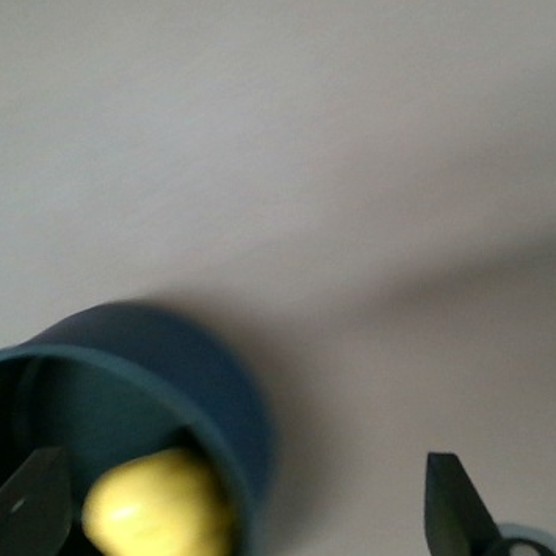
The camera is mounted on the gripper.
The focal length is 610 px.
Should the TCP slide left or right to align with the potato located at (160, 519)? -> Left
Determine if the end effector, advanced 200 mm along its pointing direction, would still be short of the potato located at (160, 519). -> No
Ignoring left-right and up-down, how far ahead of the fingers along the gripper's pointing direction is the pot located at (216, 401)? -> 11.3 cm
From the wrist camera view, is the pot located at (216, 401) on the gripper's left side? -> Yes
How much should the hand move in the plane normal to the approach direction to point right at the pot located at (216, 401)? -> Left 2.3 cm; down 2.5 cm
